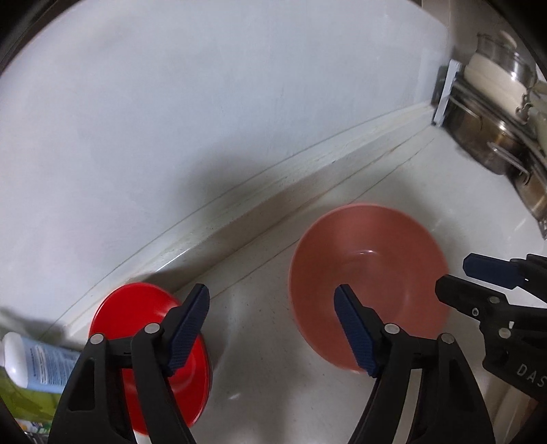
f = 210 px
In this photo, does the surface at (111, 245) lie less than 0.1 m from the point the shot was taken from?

No

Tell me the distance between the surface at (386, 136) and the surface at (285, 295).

The distance is about 0.236 m.

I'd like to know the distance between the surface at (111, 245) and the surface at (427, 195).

Estimated: 0.341 m.

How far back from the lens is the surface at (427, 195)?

I'd say 0.211 m.

